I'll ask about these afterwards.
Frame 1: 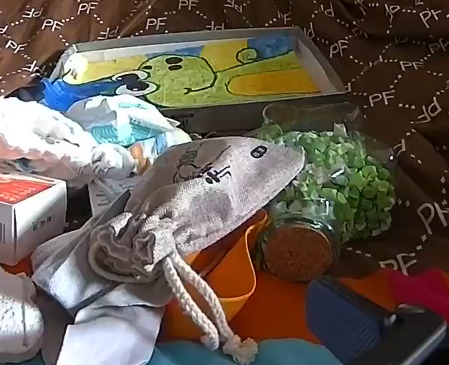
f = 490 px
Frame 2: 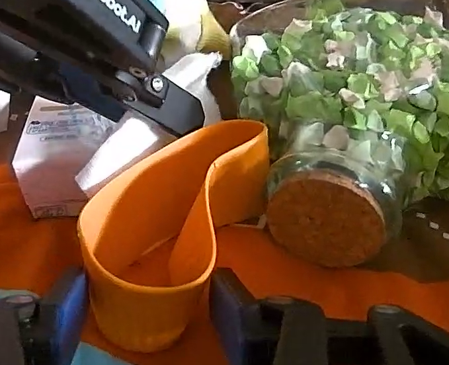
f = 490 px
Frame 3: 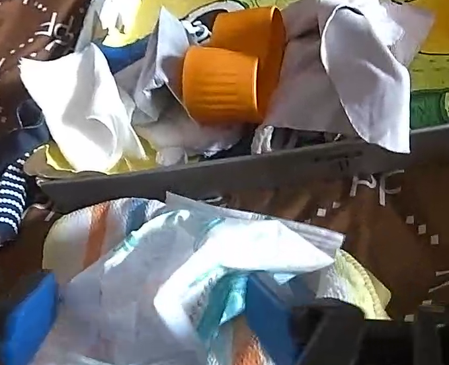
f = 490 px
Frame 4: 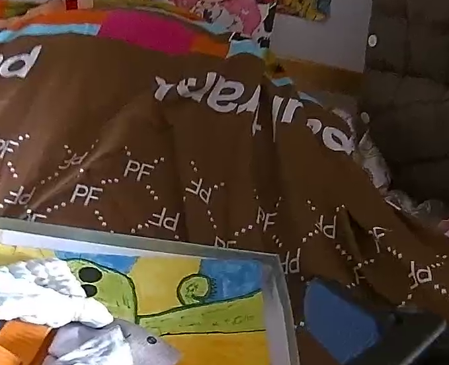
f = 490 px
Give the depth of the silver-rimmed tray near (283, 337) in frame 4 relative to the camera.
Around 0.425m
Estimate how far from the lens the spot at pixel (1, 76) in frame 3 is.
Around 0.333m
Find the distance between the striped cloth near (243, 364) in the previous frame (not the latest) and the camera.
Around 0.154m
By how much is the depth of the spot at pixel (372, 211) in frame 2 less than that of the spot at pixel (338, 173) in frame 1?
0.189m
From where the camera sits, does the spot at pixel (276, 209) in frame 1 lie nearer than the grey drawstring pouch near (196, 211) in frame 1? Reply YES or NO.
NO
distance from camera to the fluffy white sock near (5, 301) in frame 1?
Around 0.257m
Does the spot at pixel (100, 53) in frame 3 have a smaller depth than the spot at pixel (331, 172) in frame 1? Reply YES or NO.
YES
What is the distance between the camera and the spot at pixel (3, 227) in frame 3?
Around 0.253m
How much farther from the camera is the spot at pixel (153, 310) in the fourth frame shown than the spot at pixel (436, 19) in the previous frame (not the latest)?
0.149m
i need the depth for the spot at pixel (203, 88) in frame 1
Around 0.616m
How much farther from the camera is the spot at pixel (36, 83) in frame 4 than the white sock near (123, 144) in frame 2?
0.451m
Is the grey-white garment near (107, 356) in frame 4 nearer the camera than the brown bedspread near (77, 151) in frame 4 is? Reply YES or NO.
YES
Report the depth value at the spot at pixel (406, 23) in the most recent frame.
Around 0.715m
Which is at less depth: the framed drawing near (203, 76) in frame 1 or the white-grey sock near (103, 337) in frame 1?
The white-grey sock
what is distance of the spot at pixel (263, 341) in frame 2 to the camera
Around 0.096m
